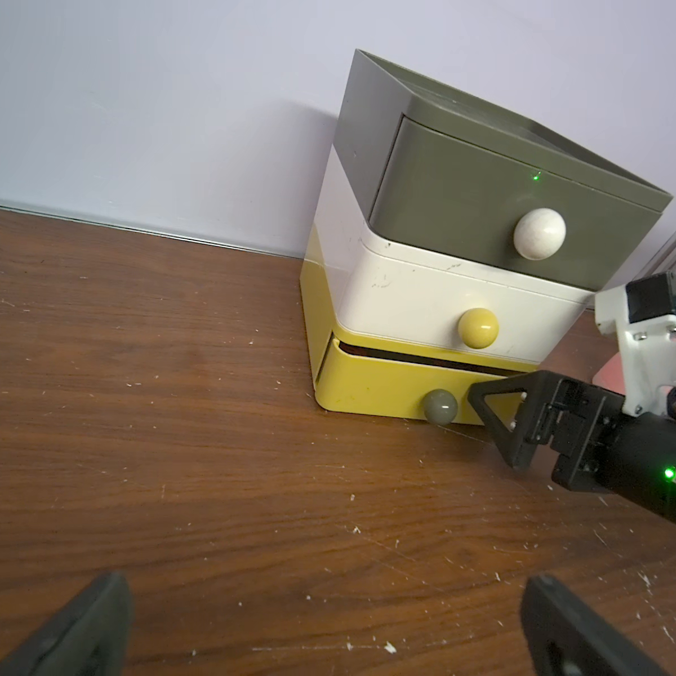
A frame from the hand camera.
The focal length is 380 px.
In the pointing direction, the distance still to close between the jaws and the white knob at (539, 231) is 18 cm.
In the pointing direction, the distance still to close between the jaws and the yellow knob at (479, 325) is 20 cm.
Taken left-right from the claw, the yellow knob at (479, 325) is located 11 cm right.
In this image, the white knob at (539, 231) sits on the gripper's right.
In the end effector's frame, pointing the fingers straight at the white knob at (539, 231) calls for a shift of 13 cm right and 5 cm up.
